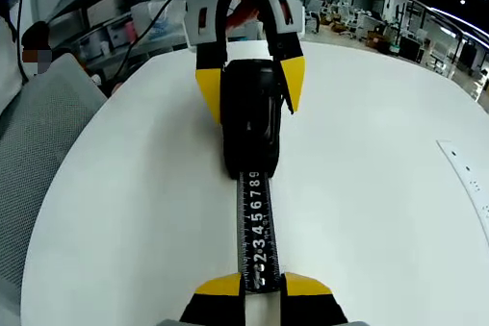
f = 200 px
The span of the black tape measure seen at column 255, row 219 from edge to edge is 0.9 inches.
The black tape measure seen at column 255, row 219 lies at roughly 5.4 inches from the camera.
